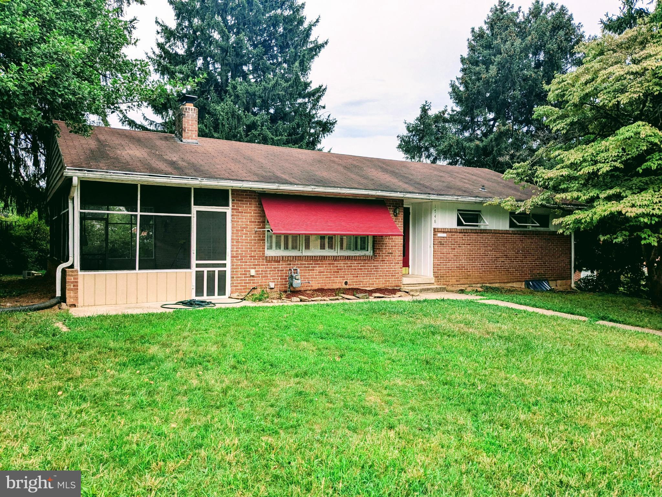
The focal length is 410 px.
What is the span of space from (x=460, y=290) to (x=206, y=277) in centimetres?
778

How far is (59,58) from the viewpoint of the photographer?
321 inches

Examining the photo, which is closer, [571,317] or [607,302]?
[571,317]

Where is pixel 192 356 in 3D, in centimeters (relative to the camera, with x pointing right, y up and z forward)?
(-184, -144, 543)

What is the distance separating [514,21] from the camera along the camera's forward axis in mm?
28797

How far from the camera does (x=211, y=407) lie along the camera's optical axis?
12.9 feet

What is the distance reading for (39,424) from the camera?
11.4ft

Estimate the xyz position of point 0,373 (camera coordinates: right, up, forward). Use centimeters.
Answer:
(-371, -141, 459)

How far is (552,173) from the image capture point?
11.0 m

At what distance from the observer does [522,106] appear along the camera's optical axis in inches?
1135

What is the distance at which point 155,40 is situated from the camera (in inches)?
1016

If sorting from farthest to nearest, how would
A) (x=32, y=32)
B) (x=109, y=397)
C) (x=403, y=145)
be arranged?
(x=403, y=145) > (x=32, y=32) > (x=109, y=397)

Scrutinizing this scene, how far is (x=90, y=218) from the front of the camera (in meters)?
9.03

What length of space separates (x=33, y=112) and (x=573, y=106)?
501 inches

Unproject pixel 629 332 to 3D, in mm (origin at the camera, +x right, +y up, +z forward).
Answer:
(5672, -1589, 7773)

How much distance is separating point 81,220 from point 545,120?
12972 millimetres

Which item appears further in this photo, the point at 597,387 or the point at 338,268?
the point at 338,268

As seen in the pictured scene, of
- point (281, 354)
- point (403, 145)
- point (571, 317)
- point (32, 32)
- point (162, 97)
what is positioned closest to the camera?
point (281, 354)

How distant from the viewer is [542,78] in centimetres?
2714

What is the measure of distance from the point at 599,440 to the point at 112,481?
382cm

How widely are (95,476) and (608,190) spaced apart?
11.7 meters

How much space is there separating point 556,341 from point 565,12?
29653 millimetres

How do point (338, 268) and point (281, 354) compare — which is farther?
point (338, 268)
